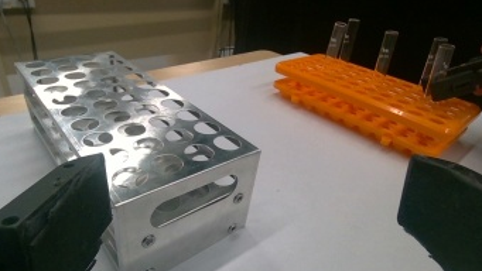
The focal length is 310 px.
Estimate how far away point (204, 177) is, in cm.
18.2
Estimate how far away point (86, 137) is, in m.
0.198
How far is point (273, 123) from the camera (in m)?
0.398
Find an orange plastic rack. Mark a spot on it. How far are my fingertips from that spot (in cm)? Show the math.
Where the fingertips would meet: pixel (248, 166), depth ~ 11.2 cm
Orange plastic rack: pixel (376, 103), depth ~ 36.2 cm
Forward = object depth - fingertip depth = 36.2 - 11.2 = 25.0 cm
Right of the fingertips ~ 17.4 cm
Down from the fingertips ~ -7.0 cm
Straight-line distance = sqrt(forward**2 + right**2 + down**2) = sqrt(25.0**2 + 17.4**2 + (-7.0)**2) = 31.3 cm
